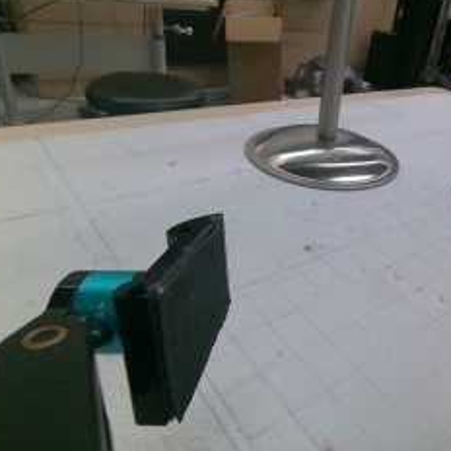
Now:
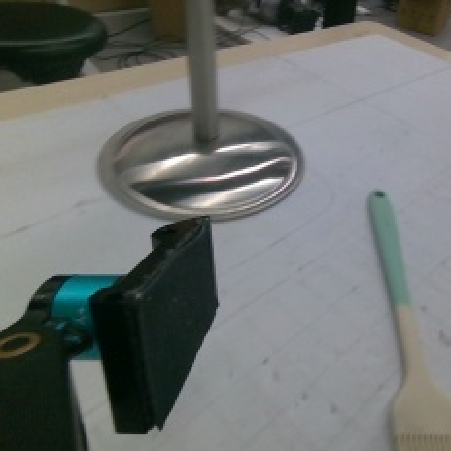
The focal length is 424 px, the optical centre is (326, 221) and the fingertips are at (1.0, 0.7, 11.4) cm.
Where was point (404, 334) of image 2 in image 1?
out of view
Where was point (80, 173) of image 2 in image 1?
[234, 154]
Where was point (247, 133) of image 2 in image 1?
[356, 140]
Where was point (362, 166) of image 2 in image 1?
[445, 171]
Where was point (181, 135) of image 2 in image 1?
[308, 135]
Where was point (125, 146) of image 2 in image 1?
[265, 141]
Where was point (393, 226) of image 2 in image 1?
out of view
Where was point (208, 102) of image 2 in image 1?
[333, 112]
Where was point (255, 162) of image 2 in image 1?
[362, 159]
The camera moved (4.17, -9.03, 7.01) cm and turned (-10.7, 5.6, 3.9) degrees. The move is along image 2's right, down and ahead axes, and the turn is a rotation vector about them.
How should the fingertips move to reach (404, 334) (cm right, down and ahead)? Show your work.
In image 1: out of view, so can't triangulate
Estimated depth ≈ 22.3 cm
Right of the camera = (x - centre x) * depth / focal length = (404 - 326) * 22.3 / 424 = 4.1 cm
Down from the camera = (y - centre y) * depth / focal length = (334 - 221) * 22.3 / 424 = 5.9 cm
Offset = (right, down, depth) - fingertips = (4.1, 5.9, 22.3) - (1.0, 0.7, 11.4) = (3.1, 5.2, 10.9) cm
Between the fingers? no
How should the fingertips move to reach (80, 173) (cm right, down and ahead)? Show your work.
In image 1: (234, 154)
Lens distortion: small
Without the rotation = (234, 154) rotated by (10.7, -5.6, -3.9) degrees = (176, 75)
Shift in y = 75 - 173 = -98 px
Pixels from centre = 75 - 221 = -146 px
Depth = (focal length * move down - pixels from centre * move ahead) / shift = (424 * (-9.03) - (-146) * 7.01) / (-98) = (-3828.72 - (-1023.46)) / (-98) = -2805.26 / (-98) = 28.6 cm
Right of the camera ≈ -16.7 cm
Down from the camera ≈ -3.3 cm
Offset = (right, down, depth) - fingertips = (-16.7, -3.3, 28.6) - (1.0, 0.7, 11.4) = (-17.7, -4.0, 17.2) cm
Between the fingers? no
